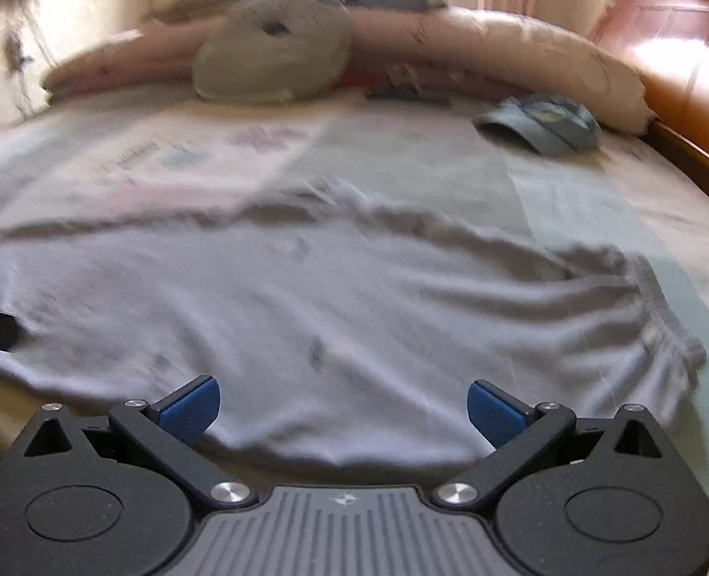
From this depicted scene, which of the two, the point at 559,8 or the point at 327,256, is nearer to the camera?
the point at 327,256

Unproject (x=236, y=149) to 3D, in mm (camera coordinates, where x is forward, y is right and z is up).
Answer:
(433, -143, 169)

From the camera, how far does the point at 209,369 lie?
17.2cm

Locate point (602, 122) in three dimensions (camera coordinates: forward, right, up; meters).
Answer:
(0.700, 0.577, 0.384)

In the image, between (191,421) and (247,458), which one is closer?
(191,421)

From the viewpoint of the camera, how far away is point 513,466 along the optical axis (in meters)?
0.06

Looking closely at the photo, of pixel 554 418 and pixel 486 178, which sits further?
pixel 486 178

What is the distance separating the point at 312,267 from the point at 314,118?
0.38 metres

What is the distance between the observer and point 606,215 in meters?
0.34

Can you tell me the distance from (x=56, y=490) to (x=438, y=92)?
2.869 ft

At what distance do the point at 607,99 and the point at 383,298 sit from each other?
0.82 m

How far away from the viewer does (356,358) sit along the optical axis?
184mm

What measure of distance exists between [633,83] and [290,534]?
1.04 m

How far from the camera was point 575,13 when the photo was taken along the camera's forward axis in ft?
5.25

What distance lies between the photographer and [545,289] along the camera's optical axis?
0.747 ft

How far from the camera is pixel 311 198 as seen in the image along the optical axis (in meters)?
0.29

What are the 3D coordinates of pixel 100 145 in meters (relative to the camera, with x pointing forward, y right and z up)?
(0.464, -0.384, 0.218)

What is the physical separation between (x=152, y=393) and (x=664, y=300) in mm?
303

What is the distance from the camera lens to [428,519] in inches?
1.98

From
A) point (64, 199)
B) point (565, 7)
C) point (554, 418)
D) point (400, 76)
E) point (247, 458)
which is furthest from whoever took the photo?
point (565, 7)

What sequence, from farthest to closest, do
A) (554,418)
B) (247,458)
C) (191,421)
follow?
(247,458), (191,421), (554,418)

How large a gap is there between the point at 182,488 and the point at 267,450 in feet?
0.29

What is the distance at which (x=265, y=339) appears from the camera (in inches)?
7.48
